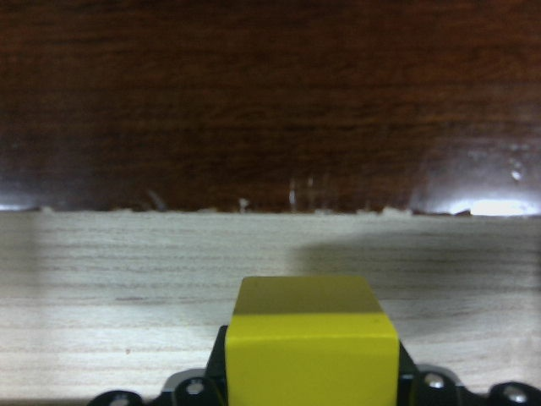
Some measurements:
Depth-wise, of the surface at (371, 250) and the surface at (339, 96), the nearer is the surface at (339, 96).
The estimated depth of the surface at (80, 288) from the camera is 187 mm.
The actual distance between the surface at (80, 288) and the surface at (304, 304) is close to 115 mm.
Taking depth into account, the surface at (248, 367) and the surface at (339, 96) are 82 mm apart.
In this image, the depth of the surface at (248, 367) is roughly 118 mm.
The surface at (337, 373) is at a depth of 118 mm.
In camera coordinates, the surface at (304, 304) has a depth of 137 mm.
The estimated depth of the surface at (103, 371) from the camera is 193 mm.
